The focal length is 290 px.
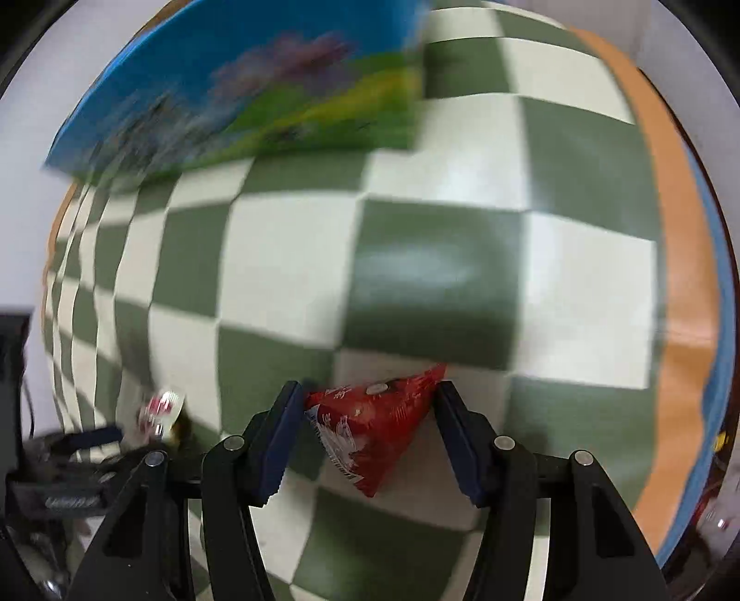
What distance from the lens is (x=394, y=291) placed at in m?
0.120

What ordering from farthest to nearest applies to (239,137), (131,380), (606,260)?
(131,380) > (239,137) > (606,260)

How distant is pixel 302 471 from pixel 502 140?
7.63 inches

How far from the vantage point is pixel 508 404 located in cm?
10.0

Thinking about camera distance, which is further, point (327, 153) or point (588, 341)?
point (327, 153)

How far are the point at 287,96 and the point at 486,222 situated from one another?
0.340ft

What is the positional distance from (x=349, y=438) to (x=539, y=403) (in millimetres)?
76

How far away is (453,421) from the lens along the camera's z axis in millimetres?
85

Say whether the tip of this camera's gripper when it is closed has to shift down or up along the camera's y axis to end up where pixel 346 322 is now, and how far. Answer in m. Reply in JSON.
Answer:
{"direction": "up", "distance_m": 0.032}

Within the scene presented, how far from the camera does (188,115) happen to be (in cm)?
9.9

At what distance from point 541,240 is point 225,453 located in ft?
0.448

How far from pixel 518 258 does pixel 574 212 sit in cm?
3.7

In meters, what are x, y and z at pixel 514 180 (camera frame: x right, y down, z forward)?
(0.065, -0.059, 0.106)

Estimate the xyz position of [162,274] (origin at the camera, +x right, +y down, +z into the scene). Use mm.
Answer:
(-148, -27, 165)

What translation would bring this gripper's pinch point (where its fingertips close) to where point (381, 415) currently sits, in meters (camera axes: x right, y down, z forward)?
(0.003, 0.000, -0.033)

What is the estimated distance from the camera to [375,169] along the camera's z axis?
127 millimetres

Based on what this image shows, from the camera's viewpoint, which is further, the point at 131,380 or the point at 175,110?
the point at 131,380

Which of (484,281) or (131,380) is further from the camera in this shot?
(131,380)

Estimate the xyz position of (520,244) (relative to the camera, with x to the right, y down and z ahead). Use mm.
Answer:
(63, -28, 105)

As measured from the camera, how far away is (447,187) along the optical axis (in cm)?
11.6

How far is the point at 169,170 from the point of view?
161 mm

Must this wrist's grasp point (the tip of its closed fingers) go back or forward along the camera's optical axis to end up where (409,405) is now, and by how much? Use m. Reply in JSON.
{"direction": "back", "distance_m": 0.030}

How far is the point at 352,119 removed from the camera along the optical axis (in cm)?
11.1

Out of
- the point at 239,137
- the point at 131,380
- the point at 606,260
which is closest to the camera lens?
the point at 606,260

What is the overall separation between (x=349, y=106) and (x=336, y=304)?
9.1cm

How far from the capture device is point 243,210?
146 mm

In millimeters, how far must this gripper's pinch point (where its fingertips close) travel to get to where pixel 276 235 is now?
91
